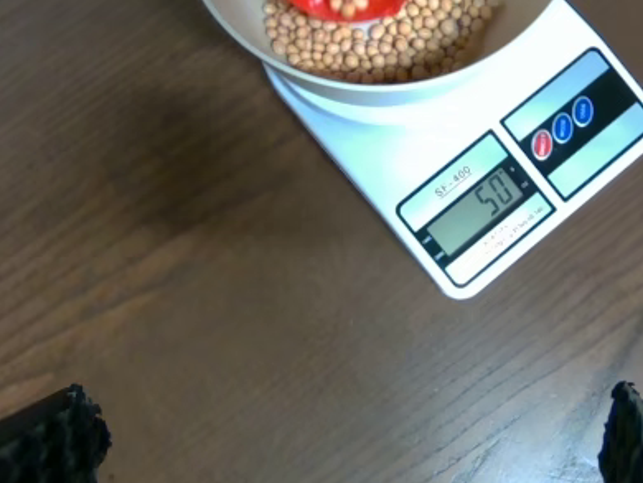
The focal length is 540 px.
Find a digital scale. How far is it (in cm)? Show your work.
Location: (475, 164)
Edges: (360, 189), (574, 11)
Apparent size = sqrt((574 - 360)**2 + (189 - 11)**2) = 278 px
Actual size ~ 15.4 cm
Distance = focal length * actual size / apparent size = 540 * 15.4 / 278 = 29.9 cm
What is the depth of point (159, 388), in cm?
29.5
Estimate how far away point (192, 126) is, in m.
0.315
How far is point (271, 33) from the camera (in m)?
0.268
